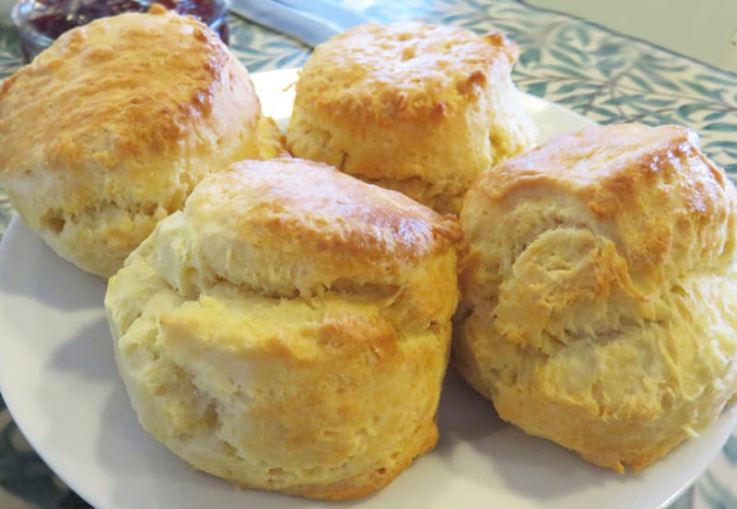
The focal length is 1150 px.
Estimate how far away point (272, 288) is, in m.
0.223
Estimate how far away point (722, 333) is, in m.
0.229
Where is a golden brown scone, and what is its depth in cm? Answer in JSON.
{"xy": [290, 329], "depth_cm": 21.6}
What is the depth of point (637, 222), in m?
0.225
